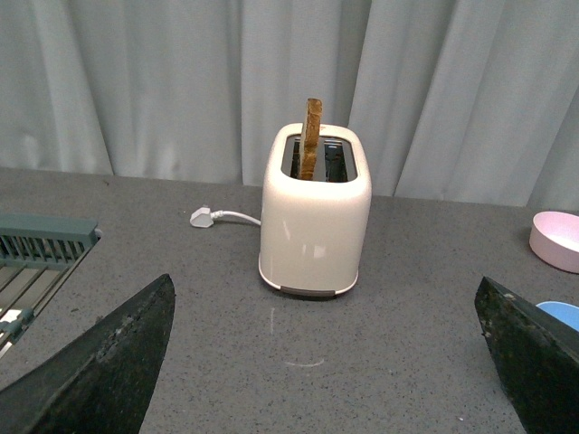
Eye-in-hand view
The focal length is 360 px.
Is the gap between the camera and the point at [39, 297] smaller than 100 centimeters? Write 1 for yes and 0 for no.
Answer:
1
For the point at [515, 324] and the point at [438, 343], which is farther from the camera?
Answer:
point at [438, 343]
Depth check: which is nearer the camera, the point at [220, 271] or the point at [232, 178]?
Answer:
point at [220, 271]
The point at [438, 343] to the point at [220, 271], how far? Measure in cm.
Answer:
29.8
Quick one: depth of the point at [266, 335]? Measure in cm.
Answer:
42.5
Would you say the point at [268, 351] sits under 20 centimeters away from the camera? Write 1 for yes and 0 for no.
Answer:
0
What's the spatial distance between the point at [39, 297] and the point at [266, 335]? Measure in cm.
Answer:
33.5
